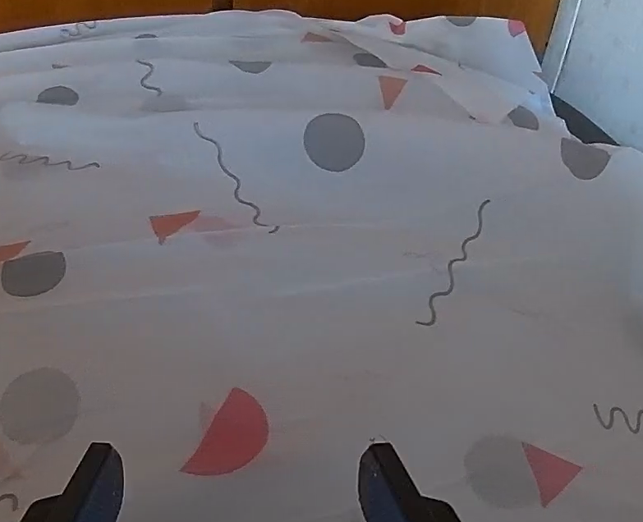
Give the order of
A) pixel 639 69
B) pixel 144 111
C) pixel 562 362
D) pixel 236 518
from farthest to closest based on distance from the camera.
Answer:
pixel 639 69
pixel 144 111
pixel 562 362
pixel 236 518

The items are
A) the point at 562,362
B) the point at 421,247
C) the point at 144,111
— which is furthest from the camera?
the point at 144,111

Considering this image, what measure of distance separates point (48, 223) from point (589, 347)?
0.263m

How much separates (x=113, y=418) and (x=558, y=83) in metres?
0.587

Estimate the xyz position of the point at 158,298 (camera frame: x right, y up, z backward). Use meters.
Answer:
(-0.064, -0.014, -0.192)

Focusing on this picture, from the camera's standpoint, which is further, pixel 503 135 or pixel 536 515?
pixel 503 135

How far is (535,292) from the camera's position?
0.752 ft

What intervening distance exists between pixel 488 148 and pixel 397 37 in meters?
0.214

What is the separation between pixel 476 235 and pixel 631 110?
363 millimetres

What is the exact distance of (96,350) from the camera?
0.168m

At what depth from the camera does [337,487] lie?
0.145 metres

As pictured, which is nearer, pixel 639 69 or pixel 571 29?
pixel 639 69

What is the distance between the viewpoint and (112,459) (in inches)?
3.89

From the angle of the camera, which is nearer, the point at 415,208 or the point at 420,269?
the point at 420,269

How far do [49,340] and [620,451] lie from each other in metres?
0.233

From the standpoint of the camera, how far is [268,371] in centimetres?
17.4

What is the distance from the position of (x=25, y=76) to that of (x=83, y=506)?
12.16 inches

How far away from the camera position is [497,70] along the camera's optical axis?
399mm

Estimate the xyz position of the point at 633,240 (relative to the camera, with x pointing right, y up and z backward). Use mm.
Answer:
(171, 16, -237)

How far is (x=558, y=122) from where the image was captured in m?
0.403

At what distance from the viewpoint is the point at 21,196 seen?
230 mm

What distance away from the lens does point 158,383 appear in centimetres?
16.2

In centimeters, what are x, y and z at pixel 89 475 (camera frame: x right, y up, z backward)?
(-4.7, -4.4, -8.9)
